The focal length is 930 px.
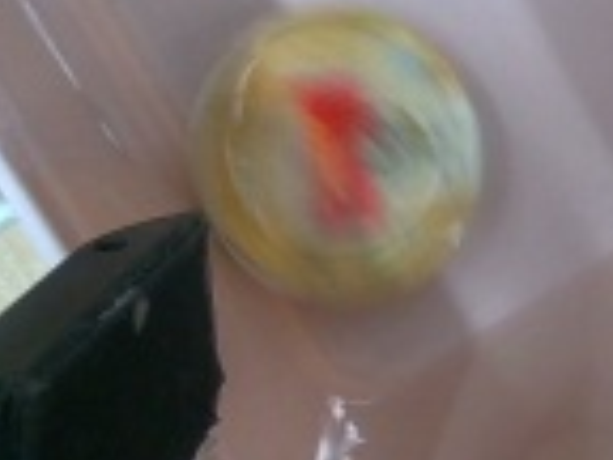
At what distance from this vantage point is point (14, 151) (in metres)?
0.136

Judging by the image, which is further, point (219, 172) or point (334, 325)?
point (334, 325)

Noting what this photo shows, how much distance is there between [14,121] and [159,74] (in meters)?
0.114

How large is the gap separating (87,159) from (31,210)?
0.047 m

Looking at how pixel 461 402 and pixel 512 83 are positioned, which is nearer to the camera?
pixel 461 402

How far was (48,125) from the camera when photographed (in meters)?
0.160

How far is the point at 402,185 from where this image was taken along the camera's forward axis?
0.754ft

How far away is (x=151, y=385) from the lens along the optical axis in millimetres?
90

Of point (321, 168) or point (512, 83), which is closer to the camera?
point (321, 168)

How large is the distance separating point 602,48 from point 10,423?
214mm

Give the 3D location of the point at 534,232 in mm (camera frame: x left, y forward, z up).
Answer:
(-64, 254, -1)

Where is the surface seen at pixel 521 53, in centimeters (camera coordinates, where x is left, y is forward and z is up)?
(-5.9, 24.9, 4.9)

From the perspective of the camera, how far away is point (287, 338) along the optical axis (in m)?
0.251

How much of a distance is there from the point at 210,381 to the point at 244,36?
165 millimetres

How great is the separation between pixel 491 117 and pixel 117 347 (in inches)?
7.29

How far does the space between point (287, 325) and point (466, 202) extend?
0.192 ft

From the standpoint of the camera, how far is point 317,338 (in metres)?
0.258

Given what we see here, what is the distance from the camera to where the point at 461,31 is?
25.0 centimetres

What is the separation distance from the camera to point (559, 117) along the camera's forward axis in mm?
250

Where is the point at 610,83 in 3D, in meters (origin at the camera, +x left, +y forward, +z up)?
(-0.085, 0.248, 0.041)

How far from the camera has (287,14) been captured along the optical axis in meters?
0.252
